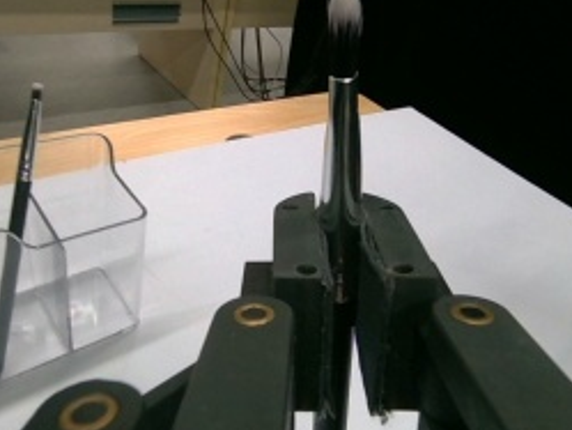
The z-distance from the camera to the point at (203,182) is 0.43 m.
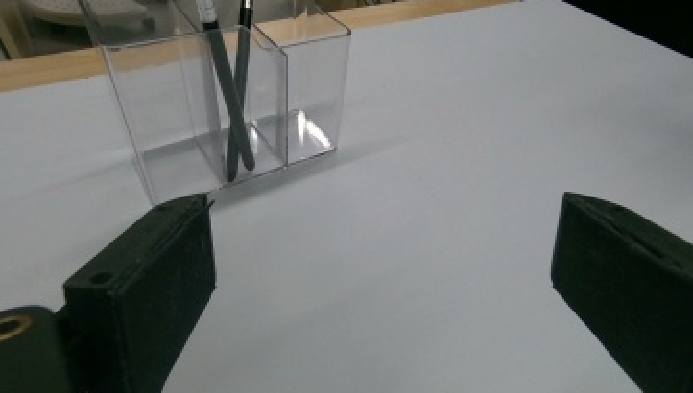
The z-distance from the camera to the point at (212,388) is 0.17 m.
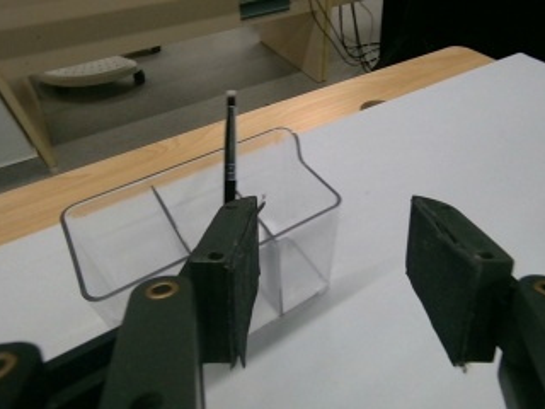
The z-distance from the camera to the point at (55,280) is 0.28 m.
